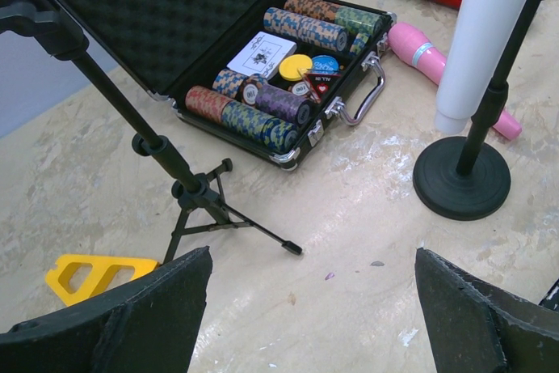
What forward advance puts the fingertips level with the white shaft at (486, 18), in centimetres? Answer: 12.4
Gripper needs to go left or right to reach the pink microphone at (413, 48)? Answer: right
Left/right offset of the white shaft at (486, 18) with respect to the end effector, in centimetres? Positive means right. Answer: 9.6
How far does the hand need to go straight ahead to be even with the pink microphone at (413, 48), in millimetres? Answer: 392
